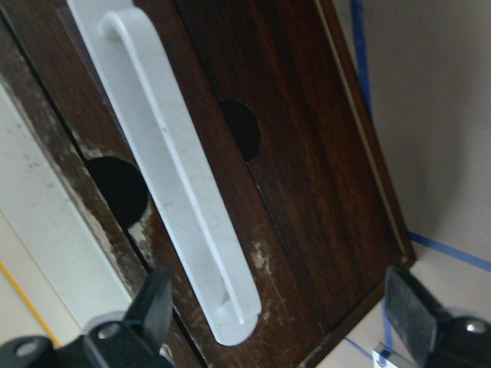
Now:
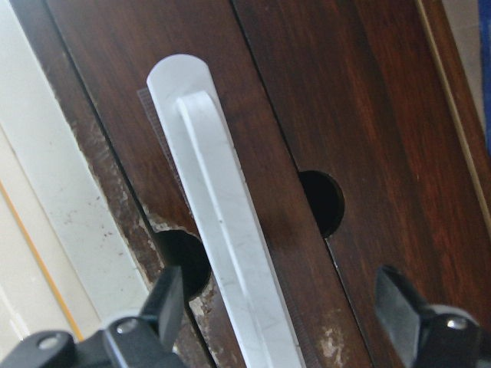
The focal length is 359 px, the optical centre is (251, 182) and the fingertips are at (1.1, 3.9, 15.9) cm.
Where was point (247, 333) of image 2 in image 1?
[190, 251]
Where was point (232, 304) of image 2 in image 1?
[173, 224]
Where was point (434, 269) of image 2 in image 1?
[332, 185]
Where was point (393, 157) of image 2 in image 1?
[294, 90]
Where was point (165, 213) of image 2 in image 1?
[96, 138]
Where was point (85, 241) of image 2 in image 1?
[8, 174]
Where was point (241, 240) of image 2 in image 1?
[185, 147]
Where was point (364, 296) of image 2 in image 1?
[283, 212]
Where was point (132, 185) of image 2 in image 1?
[58, 109]
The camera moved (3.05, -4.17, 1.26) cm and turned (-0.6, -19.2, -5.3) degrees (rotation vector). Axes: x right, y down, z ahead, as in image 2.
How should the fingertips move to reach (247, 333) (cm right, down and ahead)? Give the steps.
Match in image 1: (190, 251)
Lens distortion: small
With the camera's turn undone = (190, 251) rotated by (0.6, 19.2, 5.3) degrees = (305, 247)
Shift in y = 247 - 333 = -86 px
Pixels from centre = 247 - 182 = 65 px
Depth = (focal length · move down - pixels from centre · move ahead) / shift = (359 · (-4.17) - 65 · 1.26) / (-86) = (-1497.03 - 81.9) / (-86) = -1578.93 / (-86) = 18.4 cm
Right of the camera = (x - centre x) · depth / focal length = (247 - 251) · 18.4 / 359 = -0.2 cm
Down from the camera = (y - centre y) · depth / focal length = (333 - 182) · 18.4 / 359 = 7.7 cm
From the fingertips = (right, down, depth) - fingertips = (-0.2, 7.7, 18.4) - (1.1, 3.9, 15.9) = (-1.3, 3.8, 2.5) cm
Would the fingertips close on that exact spot? no
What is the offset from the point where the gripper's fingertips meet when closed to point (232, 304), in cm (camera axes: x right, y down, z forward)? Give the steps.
Match in image 1: (173, 224)
Lens distortion: small
With the camera's turn undone = (173, 224) rotated by (0.6, 19.2, 5.3) degrees = (291, 218)
Shift in y = 218 - 304 = -86 px
Pixels from centre = 218 - 182 = 36 px
Depth = (focal length · move down - pixels from centre · move ahead) / shift = (359 · (-4.17) - 36 · 1.26) / (-86) = (-1497.03 - 45.36) / (-86) = -1542.39 / (-86) = 17.9 cm
Right of the camera = (x - centre x) · depth / focal length = (232 - 251) · 17.9 / 359 = -0.9 cm
Down from the camera = (y - centre y) · depth / focal length = (304 - 182) · 17.9 / 359 = 6.1 cm
From the fingertips = (right, down, depth) - fingertips = (-0.9, 6.1, 17.9) - (1.1, 3.9, 15.9) = (-2.0, 2.2, 2.0) cm
Would the fingertips close on that exact spot? no
